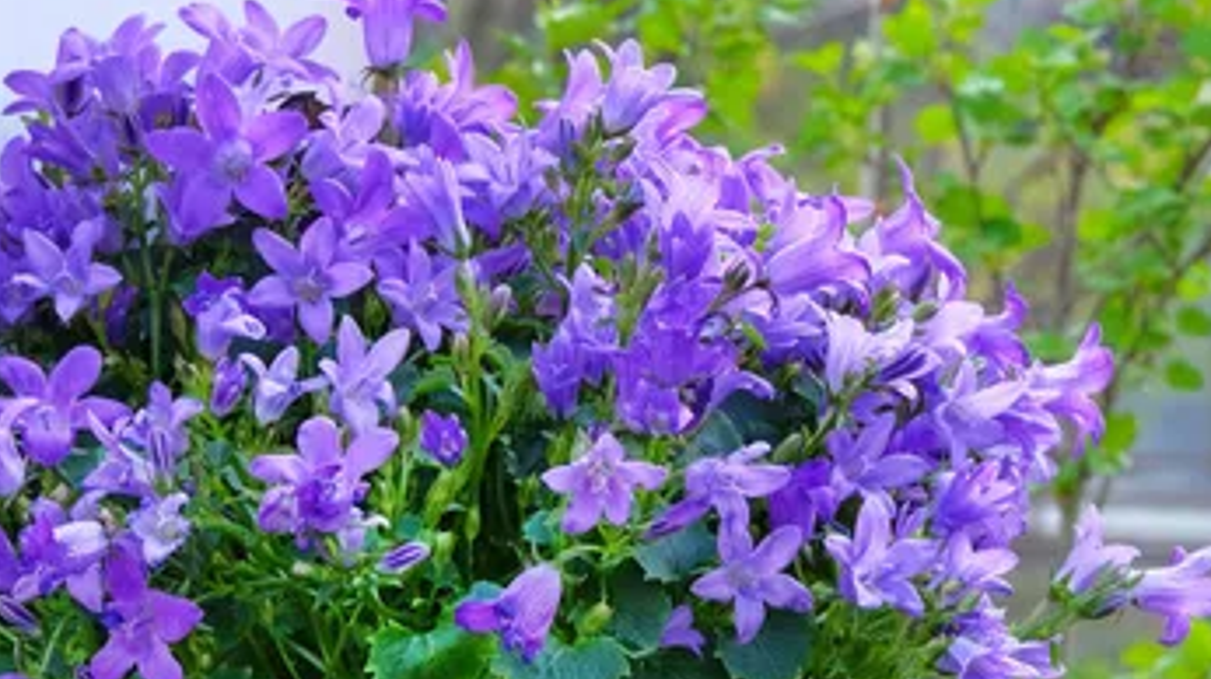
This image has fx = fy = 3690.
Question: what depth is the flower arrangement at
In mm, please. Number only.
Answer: 734

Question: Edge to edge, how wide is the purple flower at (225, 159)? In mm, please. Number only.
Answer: 32

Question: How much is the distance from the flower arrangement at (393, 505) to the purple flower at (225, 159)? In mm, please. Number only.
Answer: 89

